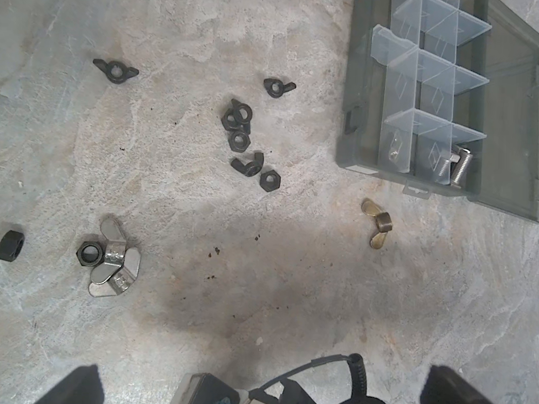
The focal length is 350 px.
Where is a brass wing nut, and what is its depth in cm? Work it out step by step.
Location: (370, 209)
Edges: (374, 202), (383, 245)
Apparent span = sqrt((383 - 374)^2 + (245 - 202)^2) = 44 px
Actual span ≈ 5.3 cm
Depth = focal length * actual span / apparent span = 350 * 5.3 / 44 = 42.2 cm
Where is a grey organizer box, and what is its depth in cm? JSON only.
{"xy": [446, 76], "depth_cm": 48.2}
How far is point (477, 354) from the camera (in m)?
0.504
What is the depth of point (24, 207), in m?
0.301
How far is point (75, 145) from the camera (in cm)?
32.1
